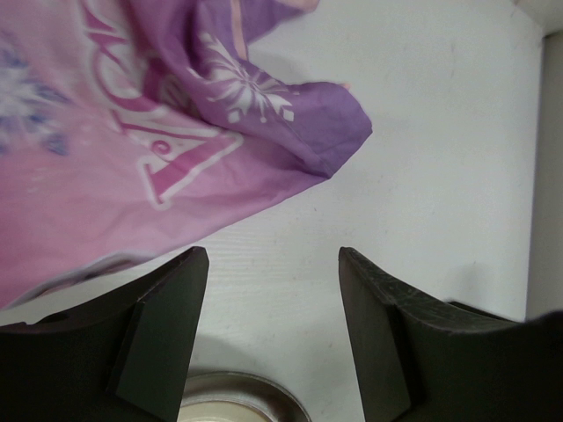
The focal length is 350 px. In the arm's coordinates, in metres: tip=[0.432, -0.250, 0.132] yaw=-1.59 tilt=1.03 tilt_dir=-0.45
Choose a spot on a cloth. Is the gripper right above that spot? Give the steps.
Cloth: at (147, 138)
Going straight down, the gripper lands at: (188, 240)
Error right in the picture ≈ -0.028 m
Error up in the picture ≈ 0.065 m
Picture right, in the arm's axes = (cos(yaw), sin(yaw)) = (cos(-1.59), sin(-1.59)) = (-0.019, -1.000)
Picture up, in the arm's axes = (-sin(yaw), cos(yaw)) = (1.000, -0.019)
Move = error right · picture right + error up · picture up = -0.028 · (-0.019, -1.000) + 0.065 · (1.000, -0.019) = (0.066, 0.027) m
Goal = tip + move = (0.432, -0.250) + (0.066, 0.027) = (0.498, -0.223) m
Length of the move = √(0.066² + 0.027²) = 0.071 m
Lined up (within 0.02 m)? 0.071 ≥ 0.02, so no
